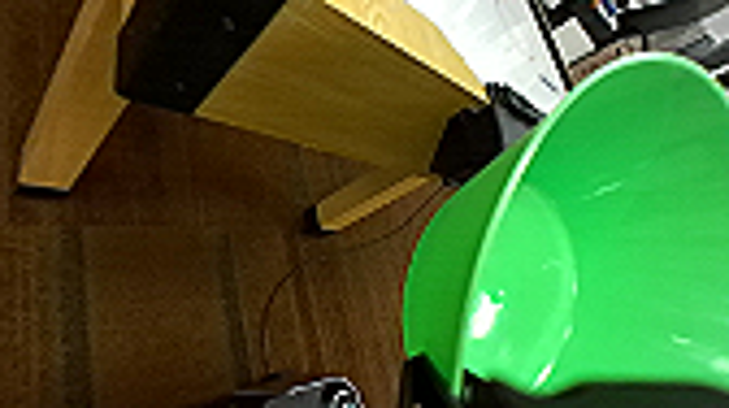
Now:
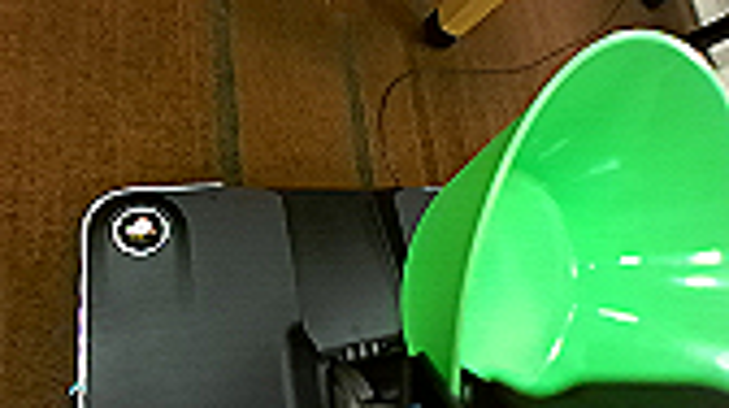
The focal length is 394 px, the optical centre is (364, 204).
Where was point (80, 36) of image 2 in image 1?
out of view
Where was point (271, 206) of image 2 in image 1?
out of view
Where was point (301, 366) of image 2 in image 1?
out of view
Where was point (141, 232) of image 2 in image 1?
out of view
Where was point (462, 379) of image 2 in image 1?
on the gripper
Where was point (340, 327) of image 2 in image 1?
out of view
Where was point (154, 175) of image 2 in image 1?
out of view
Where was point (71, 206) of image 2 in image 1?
out of view
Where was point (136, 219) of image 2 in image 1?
out of view
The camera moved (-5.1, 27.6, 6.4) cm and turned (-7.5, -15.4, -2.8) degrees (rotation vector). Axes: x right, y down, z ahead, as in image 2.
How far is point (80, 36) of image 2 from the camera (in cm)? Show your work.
Match in image 1: out of view, so can't triangulate
Depth by eye: about 71.7 cm
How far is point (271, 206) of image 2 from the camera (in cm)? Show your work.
Match in image 1: out of view, so can't triangulate
Depth by eye: about 53.4 cm
